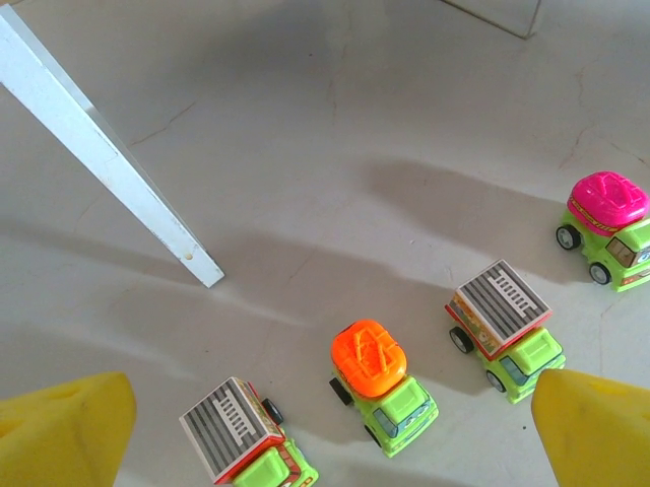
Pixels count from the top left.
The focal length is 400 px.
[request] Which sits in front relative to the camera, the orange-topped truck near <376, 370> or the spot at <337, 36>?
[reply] The orange-topped truck near <376, 370>.
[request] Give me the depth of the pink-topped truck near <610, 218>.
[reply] 0.177 metres.
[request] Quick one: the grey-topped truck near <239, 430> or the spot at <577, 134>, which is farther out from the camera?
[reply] The spot at <577, 134>.
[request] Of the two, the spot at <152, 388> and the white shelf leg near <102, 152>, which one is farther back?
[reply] The spot at <152, 388>.
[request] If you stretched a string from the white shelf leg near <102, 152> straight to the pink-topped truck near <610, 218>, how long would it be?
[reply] 0.208 metres.
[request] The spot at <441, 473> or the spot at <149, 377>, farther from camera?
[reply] The spot at <149, 377>.
